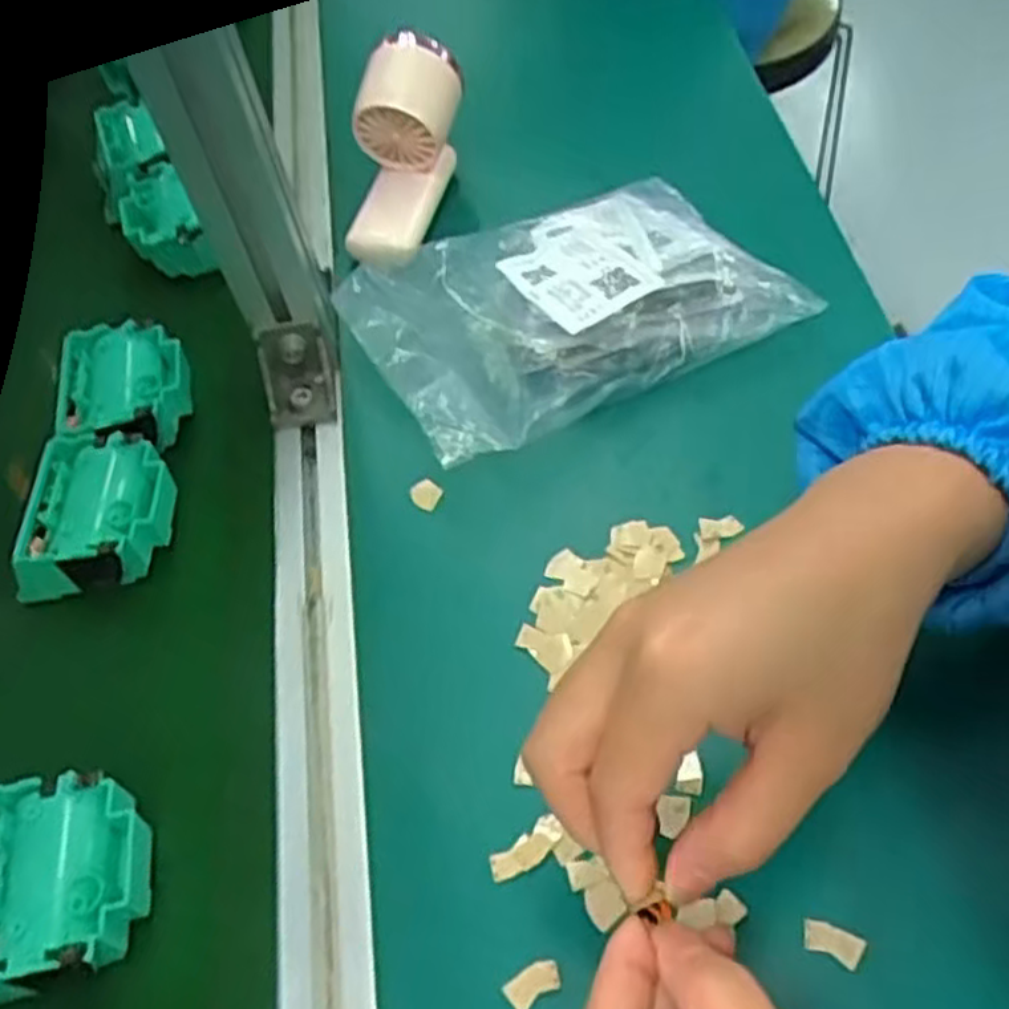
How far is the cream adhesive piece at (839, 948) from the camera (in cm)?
35.1
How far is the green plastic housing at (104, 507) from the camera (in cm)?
48.0
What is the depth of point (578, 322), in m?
0.490
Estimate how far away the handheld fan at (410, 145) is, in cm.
55.0
